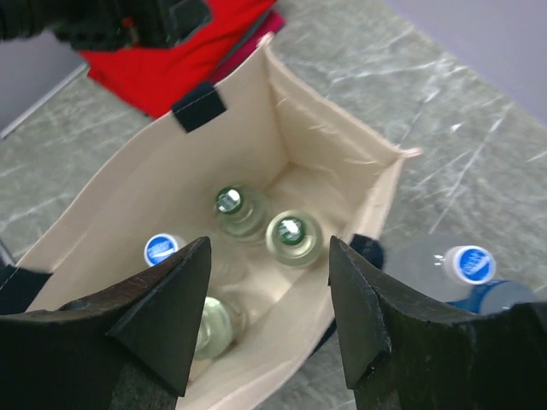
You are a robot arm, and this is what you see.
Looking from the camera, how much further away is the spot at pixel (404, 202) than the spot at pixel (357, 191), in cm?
approximately 9.7 cm
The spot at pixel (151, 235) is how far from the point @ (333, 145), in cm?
approximately 19.9 cm
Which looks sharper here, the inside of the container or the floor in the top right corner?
The inside of the container
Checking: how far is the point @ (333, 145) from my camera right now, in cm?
approximately 27.0 cm
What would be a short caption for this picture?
Gripper above a bin of bottles
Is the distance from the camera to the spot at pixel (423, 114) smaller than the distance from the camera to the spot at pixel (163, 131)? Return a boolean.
false
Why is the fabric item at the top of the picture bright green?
It isn't green; the fabric item at the top is red.
